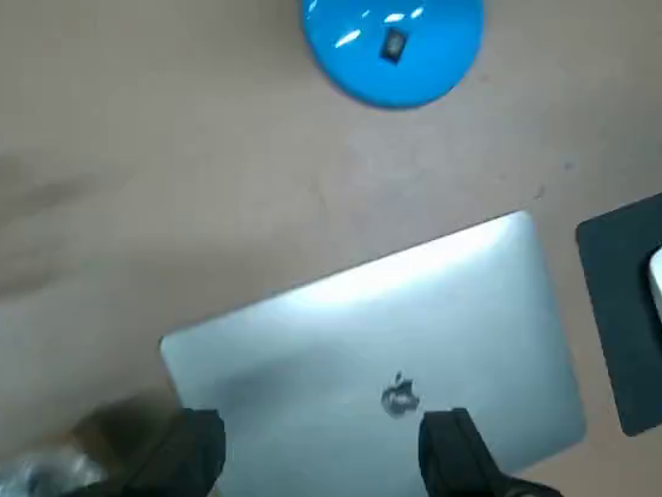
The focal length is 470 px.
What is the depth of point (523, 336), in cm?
39.0
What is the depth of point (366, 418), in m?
0.368
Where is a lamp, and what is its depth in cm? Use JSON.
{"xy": [390, 34], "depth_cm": 31.4}
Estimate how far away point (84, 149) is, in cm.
31.5
